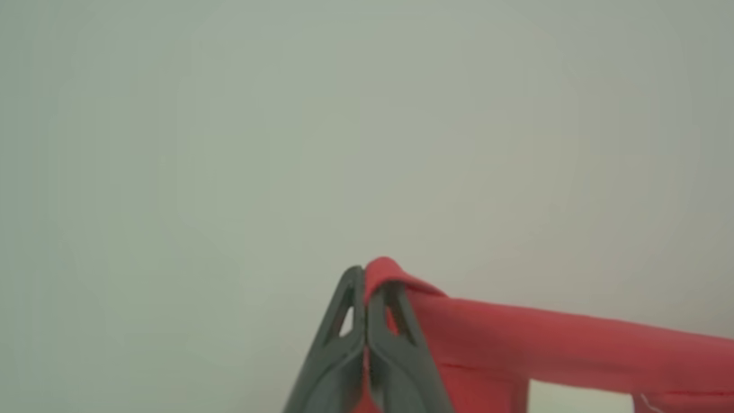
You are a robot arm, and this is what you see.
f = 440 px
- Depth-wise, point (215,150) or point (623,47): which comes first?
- Point (215,150) is nearer the lens.
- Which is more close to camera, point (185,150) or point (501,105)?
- Point (185,150) is closest.
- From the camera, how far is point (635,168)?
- I'd estimate 37.5 centimetres.
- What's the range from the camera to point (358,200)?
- Point (358,200) sits about 22.5 centimetres away.
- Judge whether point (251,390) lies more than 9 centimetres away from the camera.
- yes
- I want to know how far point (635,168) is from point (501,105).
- They're about 18.6 centimetres apart.
